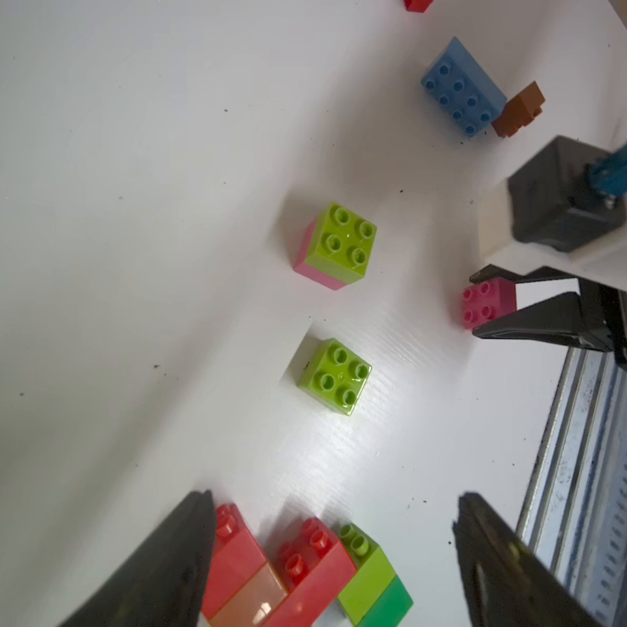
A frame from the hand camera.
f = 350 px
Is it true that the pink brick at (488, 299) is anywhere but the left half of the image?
yes

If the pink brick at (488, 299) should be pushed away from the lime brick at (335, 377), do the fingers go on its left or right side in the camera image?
left

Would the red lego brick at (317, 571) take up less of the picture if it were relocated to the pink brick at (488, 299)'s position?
yes

